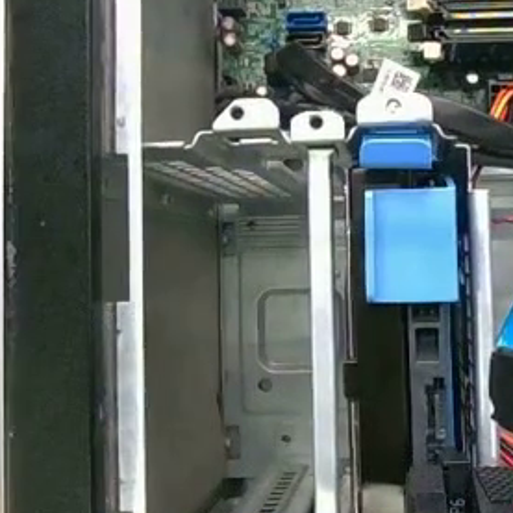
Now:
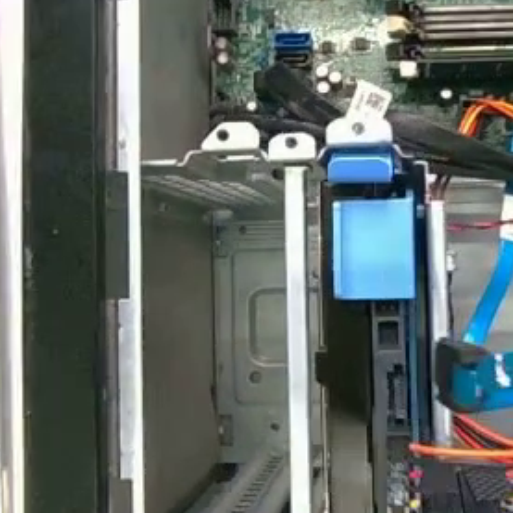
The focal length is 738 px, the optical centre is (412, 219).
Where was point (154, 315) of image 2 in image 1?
[155, 319]
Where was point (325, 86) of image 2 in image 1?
[341, 69]
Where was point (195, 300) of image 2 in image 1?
[200, 302]
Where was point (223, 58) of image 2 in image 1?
[230, 39]
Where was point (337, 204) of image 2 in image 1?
[370, 193]
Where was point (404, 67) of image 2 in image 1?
[428, 49]
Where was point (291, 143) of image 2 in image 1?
[316, 122]
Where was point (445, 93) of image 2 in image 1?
[471, 77]
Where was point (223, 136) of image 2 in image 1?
[237, 114]
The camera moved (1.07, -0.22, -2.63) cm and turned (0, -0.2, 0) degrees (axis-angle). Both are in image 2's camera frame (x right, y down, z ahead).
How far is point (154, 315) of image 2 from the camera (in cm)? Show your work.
In image 1: (155, 319)
Lens distortion: small
With the camera's turn undone = (155, 319) rotated by (0, 0.2, 0) degrees = (158, 319)
Parallax in x = 158 - 154 = 4 px, too small to triangulate
Estimated depth ~ 26.5 cm
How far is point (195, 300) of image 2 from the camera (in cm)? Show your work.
In image 1: (200, 302)
Lens distortion: small
With the camera's turn undone = (200, 302) rotated by (0, 0.2, 0) degrees = (203, 302)
Parallax in x = 203 - 195 = 8 px, too small to triangulate
Estimated depth ~ 32.2 cm
